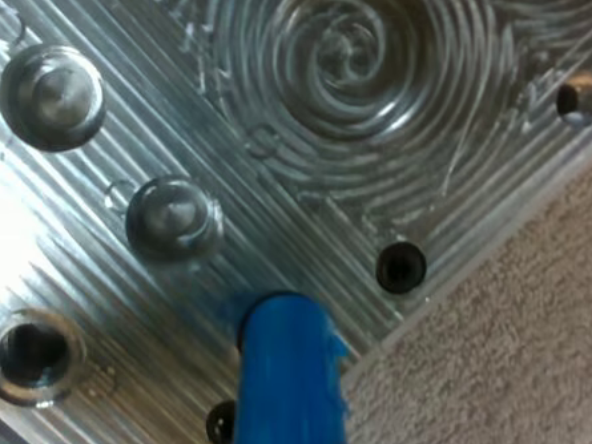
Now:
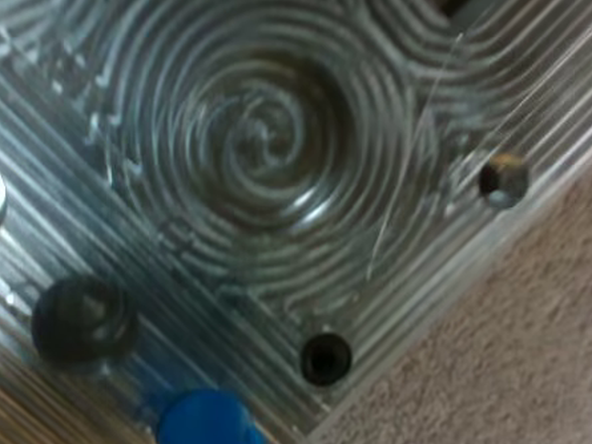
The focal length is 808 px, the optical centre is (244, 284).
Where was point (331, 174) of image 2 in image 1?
[412, 88]
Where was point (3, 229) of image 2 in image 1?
[103, 129]
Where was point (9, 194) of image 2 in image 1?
[110, 97]
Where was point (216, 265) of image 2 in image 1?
[298, 171]
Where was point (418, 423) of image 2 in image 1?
[486, 355]
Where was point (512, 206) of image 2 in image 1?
[590, 124]
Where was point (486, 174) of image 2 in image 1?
[563, 94]
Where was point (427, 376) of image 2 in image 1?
[497, 310]
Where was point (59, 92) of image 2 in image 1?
[157, 1]
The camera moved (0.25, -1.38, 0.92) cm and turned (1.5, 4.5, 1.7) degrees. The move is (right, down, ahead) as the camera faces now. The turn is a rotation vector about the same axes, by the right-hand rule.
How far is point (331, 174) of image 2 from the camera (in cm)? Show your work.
Match in image 1: (412, 88)
Lens distortion: small
Corrected for the turn = (412, 88) rotated by (-1.5, -4.5, -1.7) degrees = (340, 109)
Parallax in y = 109 - 174 = -65 px
Pixels from centre = 109 - 284 = -175 px
Depth = (focal length · move down - pixels from centre · move ahead) / parallax = (808 · (-1.38) - (-175) · 0.92) / (-65) = (-1115.04 - (-161)) / (-65) = -954.04 / (-65) = 14.7 cm
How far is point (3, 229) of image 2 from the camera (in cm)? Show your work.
Match in image 1: (103, 129)
Lens distortion: small
Corrected for the turn = (103, 129) rotated by (-1.5, -4.5, -1.7) degrees = (33, 154)
Parallax in y = 154 - 229 = -75 px
Pixels from centre = 154 - 284 = -130 px
Depth = (focal length · move down - pixels from centre · move ahead) / parallax = (808 · (-1.38) - (-130) · 0.92) / (-75) = (-1115.04 - (-119.6)) / (-75) = -995.44 / (-75) = 13.3 cm
